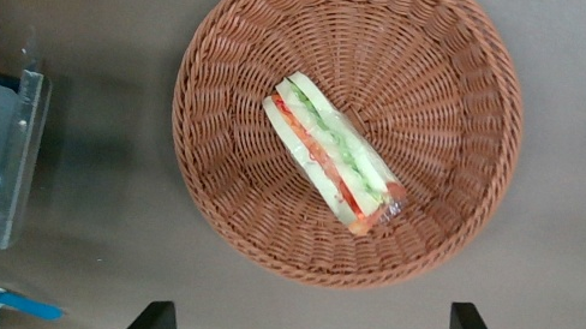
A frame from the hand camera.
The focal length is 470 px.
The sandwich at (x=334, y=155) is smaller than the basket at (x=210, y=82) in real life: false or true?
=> True.
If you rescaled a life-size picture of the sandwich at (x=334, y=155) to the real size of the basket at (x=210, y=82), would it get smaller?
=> No.
